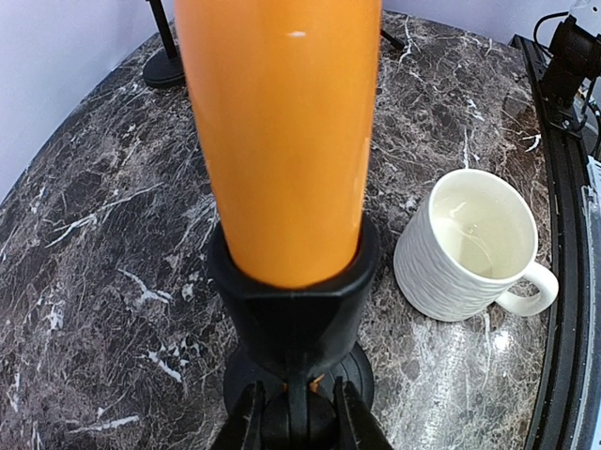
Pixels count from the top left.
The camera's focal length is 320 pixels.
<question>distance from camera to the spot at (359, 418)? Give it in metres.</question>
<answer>The depth is 0.064 metres.</answer>
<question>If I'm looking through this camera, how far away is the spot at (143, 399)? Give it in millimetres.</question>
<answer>It's 226 millimetres away.</answer>
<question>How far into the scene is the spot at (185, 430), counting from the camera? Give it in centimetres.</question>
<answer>I'd estimate 21.4 centimetres.</answer>
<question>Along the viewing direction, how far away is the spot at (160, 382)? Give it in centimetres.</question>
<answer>Maybe 23.4 centimetres.</answer>
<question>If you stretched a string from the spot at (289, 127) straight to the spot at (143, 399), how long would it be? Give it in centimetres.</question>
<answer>Roughly 27.3 centimetres in a straight line.</answer>
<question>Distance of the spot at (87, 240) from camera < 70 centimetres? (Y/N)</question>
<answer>Y</answer>
